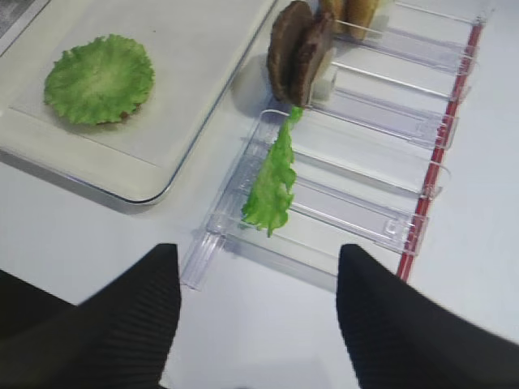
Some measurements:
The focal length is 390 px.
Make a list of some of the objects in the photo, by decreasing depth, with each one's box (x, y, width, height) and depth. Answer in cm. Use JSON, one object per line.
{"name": "white tray", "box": [0, 0, 272, 203], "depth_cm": 45.5}
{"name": "green lettuce leaf", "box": [44, 35, 111, 89], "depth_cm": 42.0}
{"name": "brown burger patty", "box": [267, 0, 46, 103], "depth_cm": 34.7}
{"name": "brown burger patty", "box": [290, 12, 45, 95], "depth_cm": 33.9}
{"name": "green lettuce leaf", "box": [242, 107, 61, 130], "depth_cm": 30.7}

